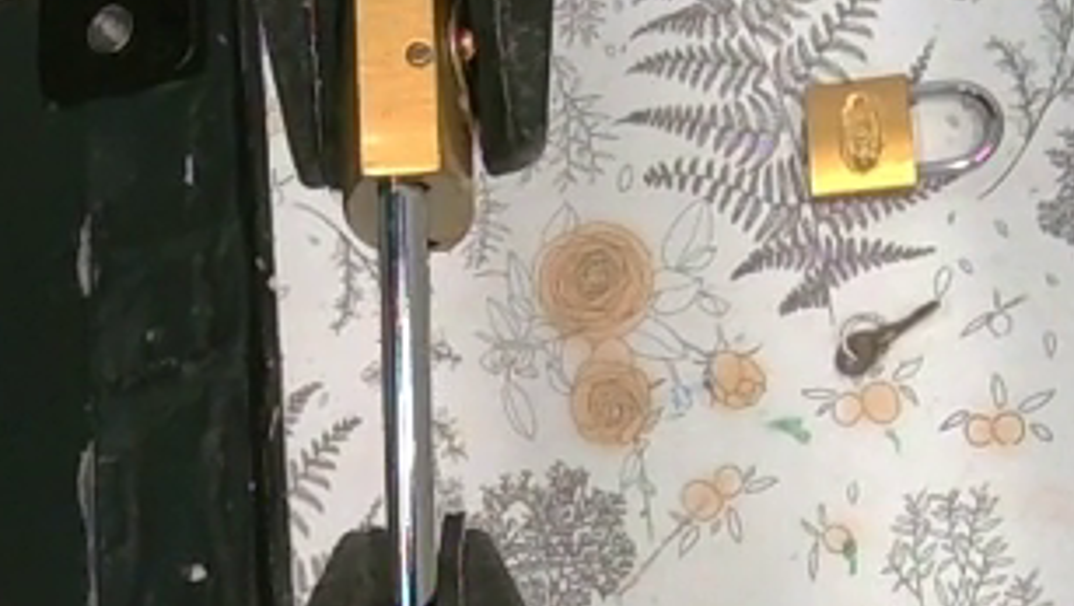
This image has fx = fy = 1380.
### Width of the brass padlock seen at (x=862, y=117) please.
35 millimeters

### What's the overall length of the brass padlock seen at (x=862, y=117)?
59 millimeters

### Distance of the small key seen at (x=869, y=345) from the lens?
415 millimeters

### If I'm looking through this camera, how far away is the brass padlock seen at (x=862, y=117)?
422 millimeters

